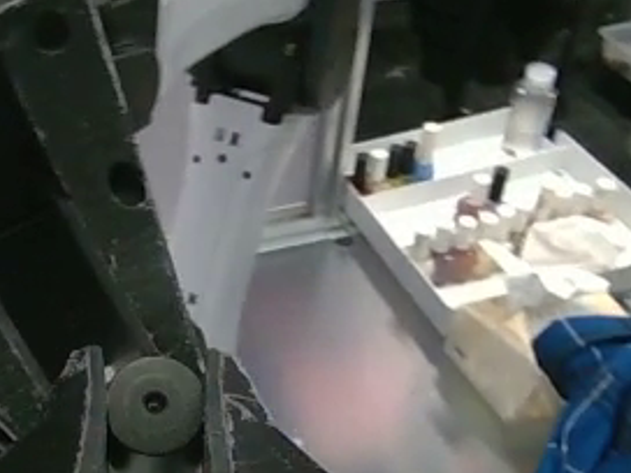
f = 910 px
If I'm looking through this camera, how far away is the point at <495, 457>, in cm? 76.8 centimeters
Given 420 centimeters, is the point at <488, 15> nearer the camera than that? Yep
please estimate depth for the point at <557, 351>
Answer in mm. 756 millimeters
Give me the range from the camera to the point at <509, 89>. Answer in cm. 241.8 centimeters
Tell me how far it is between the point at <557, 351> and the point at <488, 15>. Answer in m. 1.623 meters
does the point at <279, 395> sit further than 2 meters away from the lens Nope
